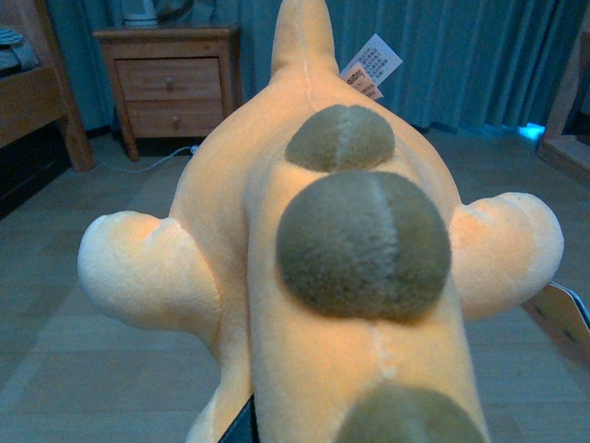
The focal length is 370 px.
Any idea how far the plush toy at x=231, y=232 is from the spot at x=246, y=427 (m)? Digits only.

0.059

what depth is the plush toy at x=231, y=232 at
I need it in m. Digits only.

0.111

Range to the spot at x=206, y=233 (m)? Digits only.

0.120

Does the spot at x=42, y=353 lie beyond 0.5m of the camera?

Yes

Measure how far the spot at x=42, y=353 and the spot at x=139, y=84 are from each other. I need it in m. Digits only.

0.995

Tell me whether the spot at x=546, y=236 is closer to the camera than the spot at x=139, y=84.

Yes

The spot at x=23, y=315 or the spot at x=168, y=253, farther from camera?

spot at x=23, y=315

